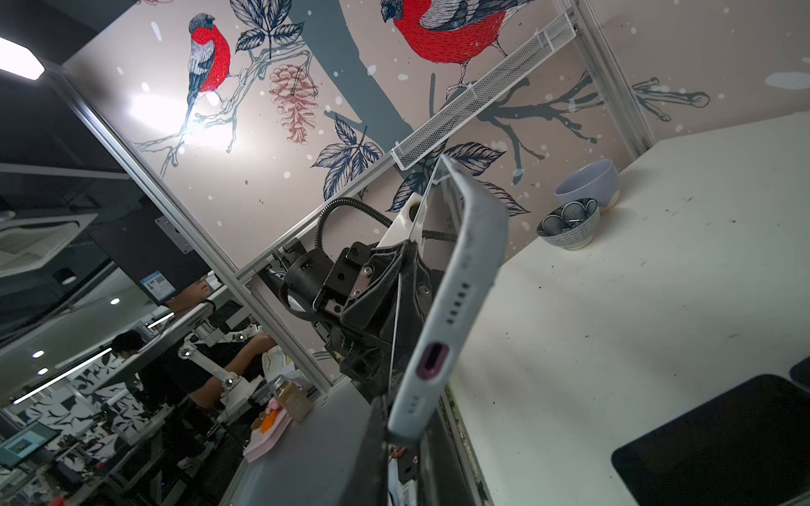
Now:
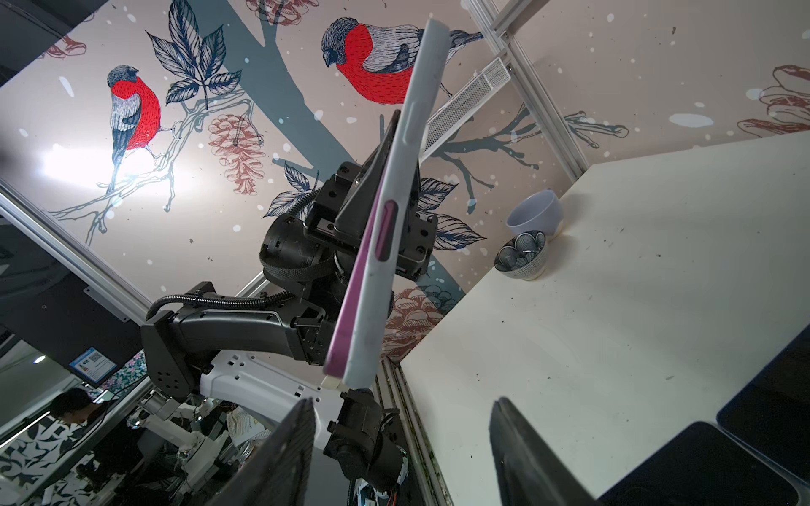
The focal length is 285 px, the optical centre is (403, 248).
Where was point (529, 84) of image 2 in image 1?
[595, 48]
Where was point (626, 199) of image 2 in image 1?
[698, 170]
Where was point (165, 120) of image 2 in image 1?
[233, 66]
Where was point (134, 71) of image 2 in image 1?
[211, 19]
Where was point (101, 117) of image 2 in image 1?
[181, 61]
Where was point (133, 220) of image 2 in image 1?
[200, 157]
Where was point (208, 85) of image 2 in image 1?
[273, 35]
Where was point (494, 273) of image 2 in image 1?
[534, 244]
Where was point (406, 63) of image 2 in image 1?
[463, 20]
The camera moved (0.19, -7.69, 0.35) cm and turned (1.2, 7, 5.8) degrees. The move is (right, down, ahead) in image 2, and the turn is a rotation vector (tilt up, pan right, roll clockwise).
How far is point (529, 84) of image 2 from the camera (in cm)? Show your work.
Same point in image 1: (595, 48)
Lens distortion: small, but non-square pixels can throw off triangulation
Depth ≈ 73.1 cm
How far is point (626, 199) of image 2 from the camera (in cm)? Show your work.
Same point in image 1: (698, 170)
Lens distortion: small
With the camera's turn undone = (698, 170) rotated by (-1.2, -7, -5.8) degrees = (625, 160)
Parallax in y = 160 − 199 = -39 px
Pixels from centre = 160 − 248 = -88 px
Depth = (focal length × move down − pixels from centre × move ahead) / parallax = (285 × (-7.69) − (-88) × 0.35) / (-39) = (-2191.65 − (-30.8)) / (-39) = -2160.85 / (-39) = 55.4 cm
